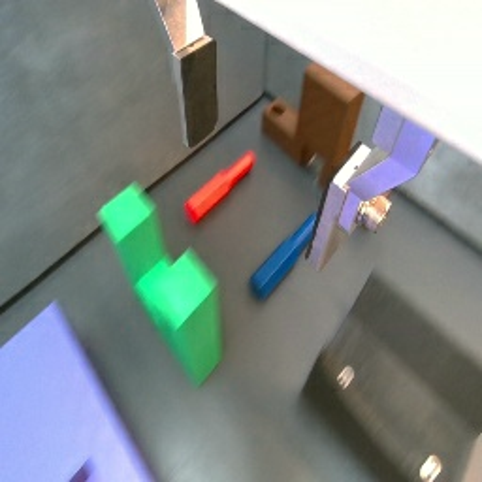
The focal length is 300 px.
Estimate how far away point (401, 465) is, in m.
0.186
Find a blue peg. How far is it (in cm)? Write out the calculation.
Position in the image: (287, 258)
Edge pixels: (277, 247), (295, 263)
Apparent size = √((295 − 277)² + (263 − 247)²) = 24 px
Physical size ≈ 2.4 cm
Depth = focal length × physical size ÷ apparent size = 300 × 2.4 ÷ 24 = 30.0 cm
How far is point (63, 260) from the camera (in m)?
0.324
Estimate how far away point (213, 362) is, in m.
0.261
